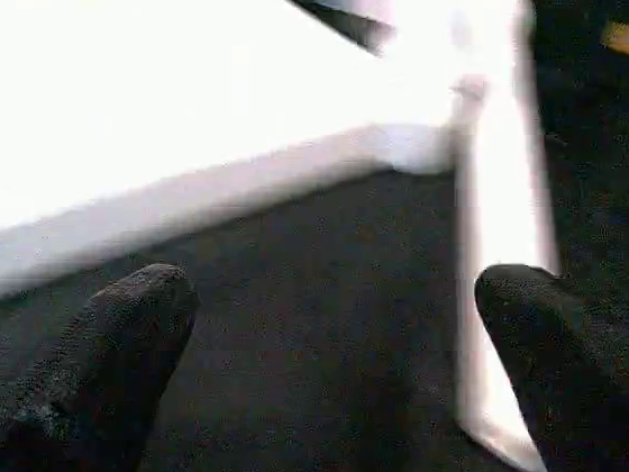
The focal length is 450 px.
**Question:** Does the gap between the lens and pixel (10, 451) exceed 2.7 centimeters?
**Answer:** Yes.

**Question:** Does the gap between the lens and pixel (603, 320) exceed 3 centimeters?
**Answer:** Yes.

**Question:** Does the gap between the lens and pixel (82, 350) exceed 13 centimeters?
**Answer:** No.

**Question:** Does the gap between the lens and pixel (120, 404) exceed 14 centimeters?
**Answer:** No.

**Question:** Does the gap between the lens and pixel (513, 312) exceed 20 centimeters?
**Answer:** No.

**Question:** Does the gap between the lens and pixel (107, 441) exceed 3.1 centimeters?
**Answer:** Yes.

